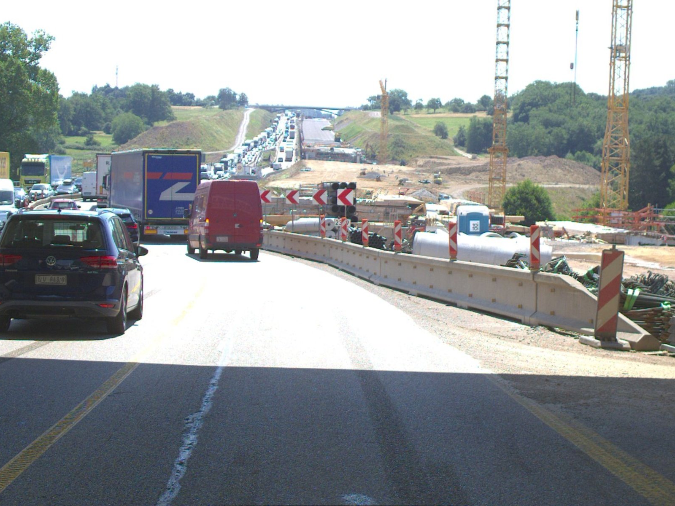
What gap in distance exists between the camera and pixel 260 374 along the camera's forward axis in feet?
48.0

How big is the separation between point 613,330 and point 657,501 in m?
10.2

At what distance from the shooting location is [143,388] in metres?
13.1

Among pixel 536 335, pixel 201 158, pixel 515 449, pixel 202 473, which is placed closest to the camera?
pixel 202 473

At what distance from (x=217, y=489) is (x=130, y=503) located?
618mm

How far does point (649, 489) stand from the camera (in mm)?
8477

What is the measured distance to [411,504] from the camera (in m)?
7.95

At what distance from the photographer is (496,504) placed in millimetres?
8011

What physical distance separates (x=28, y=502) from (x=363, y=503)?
1822 millimetres

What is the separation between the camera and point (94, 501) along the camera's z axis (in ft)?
26.0

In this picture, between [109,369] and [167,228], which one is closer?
[109,369]

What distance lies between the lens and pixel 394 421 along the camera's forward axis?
11.3 metres

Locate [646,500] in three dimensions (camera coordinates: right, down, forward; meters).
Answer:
(1.74, 1.39, 8.16)

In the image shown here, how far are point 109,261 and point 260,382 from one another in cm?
471

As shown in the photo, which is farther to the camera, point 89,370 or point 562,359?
point 562,359

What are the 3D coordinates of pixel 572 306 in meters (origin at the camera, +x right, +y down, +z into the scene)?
(3.37, 0.76, 20.74)

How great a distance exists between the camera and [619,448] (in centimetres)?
1008

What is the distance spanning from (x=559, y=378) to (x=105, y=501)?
7.49 metres

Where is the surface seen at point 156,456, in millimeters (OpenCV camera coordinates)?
(-1180, 1319, 9405)

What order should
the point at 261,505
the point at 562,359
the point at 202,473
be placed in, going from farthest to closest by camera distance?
the point at 562,359 > the point at 202,473 > the point at 261,505

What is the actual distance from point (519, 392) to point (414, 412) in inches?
72.9

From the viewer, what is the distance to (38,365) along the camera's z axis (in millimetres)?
14998

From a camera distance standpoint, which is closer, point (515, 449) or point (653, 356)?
point (515, 449)
